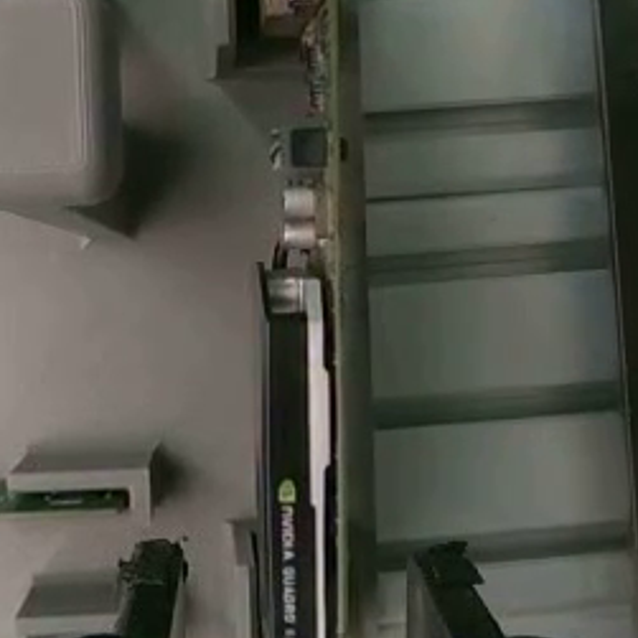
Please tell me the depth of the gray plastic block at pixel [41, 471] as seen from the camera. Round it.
0.25 m
